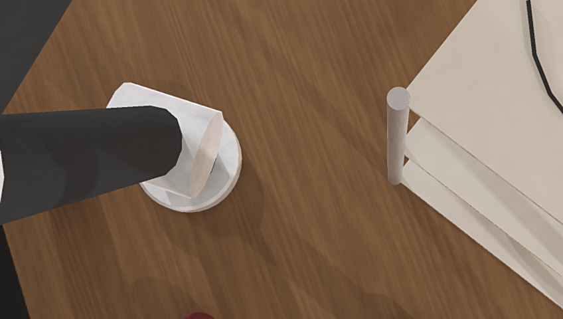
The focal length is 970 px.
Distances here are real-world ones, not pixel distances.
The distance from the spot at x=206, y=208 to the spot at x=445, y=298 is 31 cm.
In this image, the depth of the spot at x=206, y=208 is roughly 120 cm.
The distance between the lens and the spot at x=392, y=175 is 110 cm.
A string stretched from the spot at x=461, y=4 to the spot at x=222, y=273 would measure 45 cm.
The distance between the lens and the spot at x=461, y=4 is 121 cm.
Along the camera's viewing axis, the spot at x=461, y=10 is 121 cm out.
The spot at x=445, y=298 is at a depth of 116 cm.
